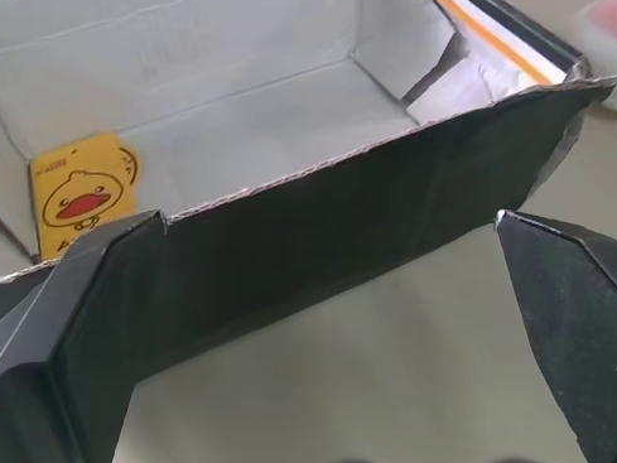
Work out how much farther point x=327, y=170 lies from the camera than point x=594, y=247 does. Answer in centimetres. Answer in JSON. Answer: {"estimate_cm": 4.6}
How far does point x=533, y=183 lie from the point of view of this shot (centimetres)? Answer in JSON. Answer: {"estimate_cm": 18.7}
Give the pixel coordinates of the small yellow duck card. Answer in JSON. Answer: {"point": [83, 191]}
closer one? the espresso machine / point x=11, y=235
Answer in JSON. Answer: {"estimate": null}
